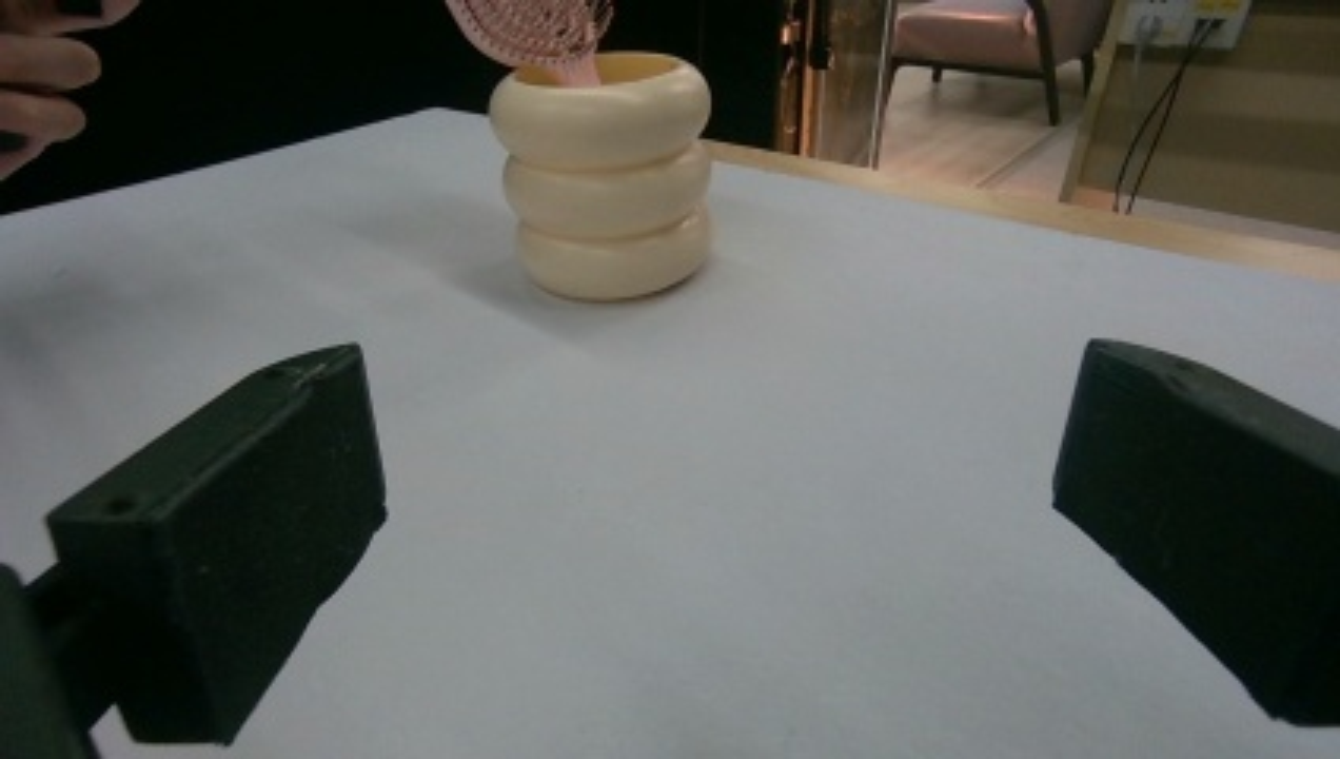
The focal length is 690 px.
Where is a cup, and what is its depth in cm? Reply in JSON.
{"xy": [602, 175], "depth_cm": 30.2}
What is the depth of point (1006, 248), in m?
0.36
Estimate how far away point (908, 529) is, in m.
0.21
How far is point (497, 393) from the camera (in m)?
0.28
